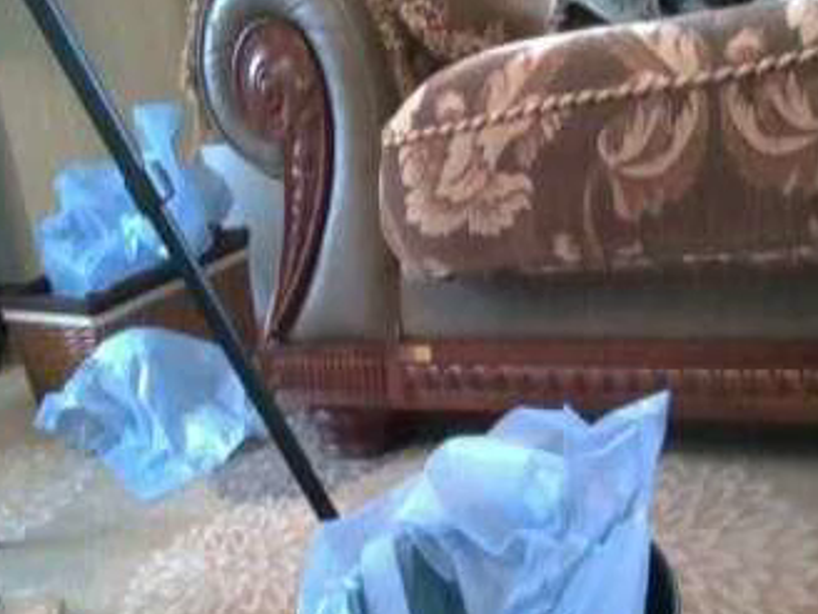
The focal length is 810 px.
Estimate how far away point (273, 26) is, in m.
1.191
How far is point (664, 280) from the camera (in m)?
1.084
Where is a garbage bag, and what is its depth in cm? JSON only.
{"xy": [93, 240], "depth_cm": 165.2}
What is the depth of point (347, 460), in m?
1.366
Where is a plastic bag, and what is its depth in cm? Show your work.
Location: (155, 403)
Edge pixels: (100, 347), (192, 478)
Size in the image = √((192 − 100)² + (478 − 347)²) = 160 px
Actual size ≈ 28.4 cm
Distance from the camera = focal length × actual size ÷ size in the image = 810 × 28.4 ÷ 160 = 143.8 cm
